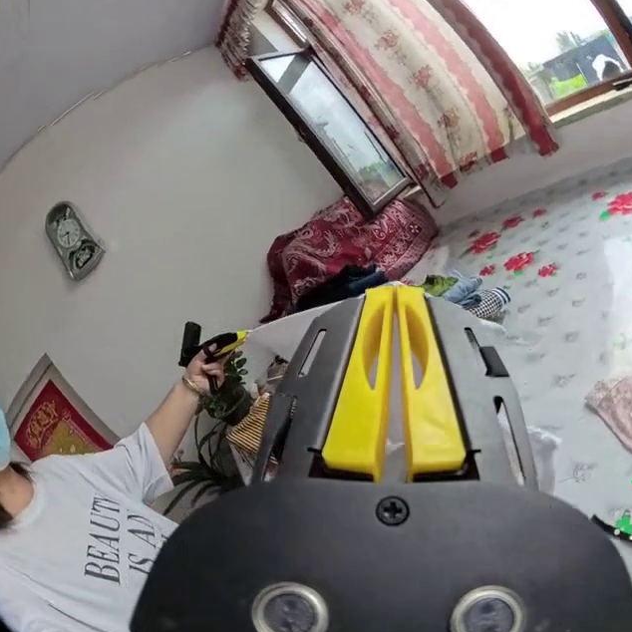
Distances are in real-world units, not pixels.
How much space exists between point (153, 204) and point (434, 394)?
2.01 metres

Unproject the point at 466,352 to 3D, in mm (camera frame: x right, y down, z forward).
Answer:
(45, 12, 76)

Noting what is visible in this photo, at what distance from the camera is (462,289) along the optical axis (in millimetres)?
773

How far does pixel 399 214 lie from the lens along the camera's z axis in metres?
1.68

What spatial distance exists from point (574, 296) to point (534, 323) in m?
0.16

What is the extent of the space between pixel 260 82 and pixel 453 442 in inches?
76.57

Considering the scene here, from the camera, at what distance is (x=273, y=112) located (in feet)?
5.99

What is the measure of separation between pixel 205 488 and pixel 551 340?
2.12 m

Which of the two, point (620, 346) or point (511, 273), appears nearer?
point (620, 346)

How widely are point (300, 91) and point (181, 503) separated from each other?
114.56 inches

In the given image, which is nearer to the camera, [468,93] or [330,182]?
[468,93]

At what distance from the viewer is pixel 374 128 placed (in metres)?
1.44

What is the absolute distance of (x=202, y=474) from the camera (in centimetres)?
161.8

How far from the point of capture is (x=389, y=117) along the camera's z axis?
4.345 feet

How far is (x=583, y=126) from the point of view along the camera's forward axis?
2.230 ft

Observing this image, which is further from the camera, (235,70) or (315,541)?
(235,70)

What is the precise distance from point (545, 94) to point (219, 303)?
7.488ft

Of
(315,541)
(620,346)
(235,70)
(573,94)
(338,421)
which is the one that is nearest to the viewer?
(315,541)

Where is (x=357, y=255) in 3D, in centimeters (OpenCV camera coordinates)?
(23.4, -34.9, 158.6)

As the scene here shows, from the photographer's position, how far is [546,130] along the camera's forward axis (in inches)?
31.88

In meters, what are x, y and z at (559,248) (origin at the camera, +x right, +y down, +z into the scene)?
(0.907, -0.247, 0.762)

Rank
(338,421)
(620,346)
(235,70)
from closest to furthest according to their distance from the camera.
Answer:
(338,421) < (620,346) < (235,70)

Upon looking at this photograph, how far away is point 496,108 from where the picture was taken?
921 millimetres
